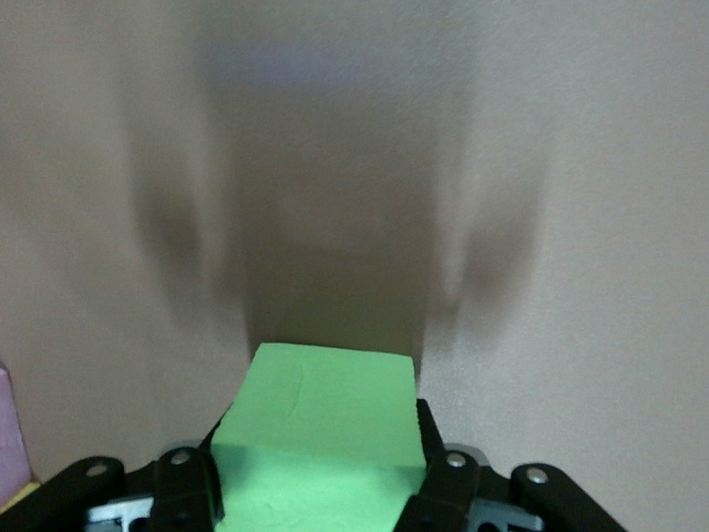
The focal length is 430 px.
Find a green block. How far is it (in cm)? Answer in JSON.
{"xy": [316, 443], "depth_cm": 11.6}
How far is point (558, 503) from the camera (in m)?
0.10
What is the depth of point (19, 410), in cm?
20.1
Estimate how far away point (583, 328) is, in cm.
15.6
